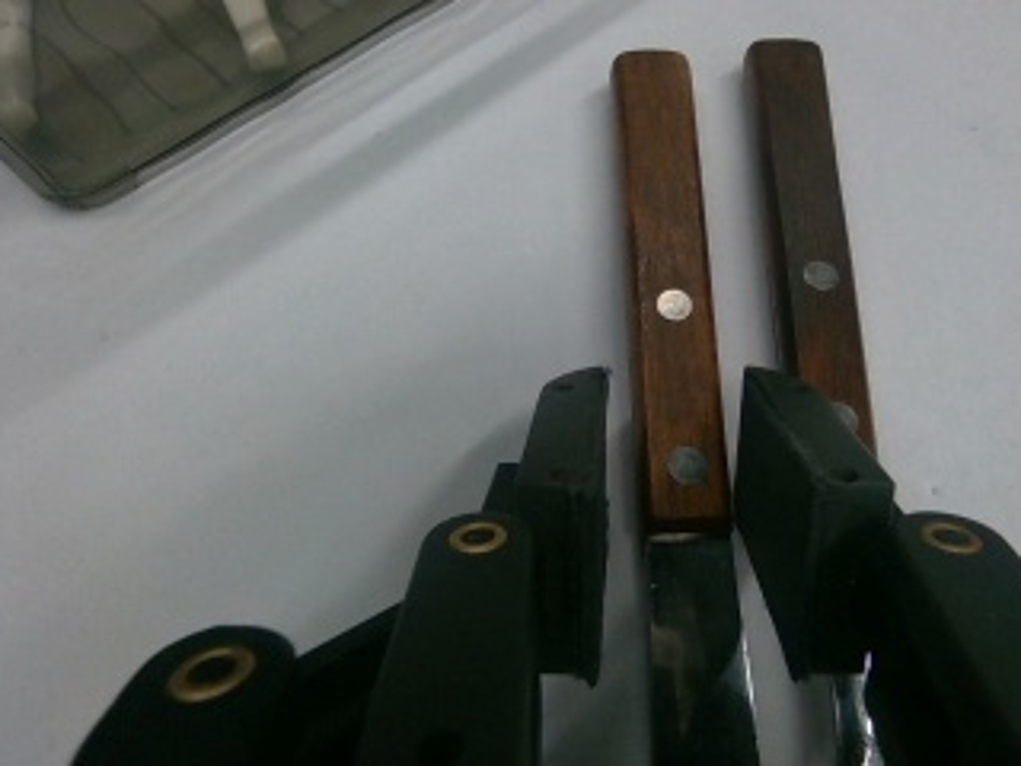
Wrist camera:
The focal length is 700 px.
How wide is the wooden handle at x=674, y=375 from the gripper's point of view?
1.1 centimeters
Let me know the depth of the wooden handle at x=674, y=375.
A) 4.0 centimeters
B) 9.4 centimeters
C) 14.3 centimeters
D) 6.1 centimeters
B) 9.4 centimeters
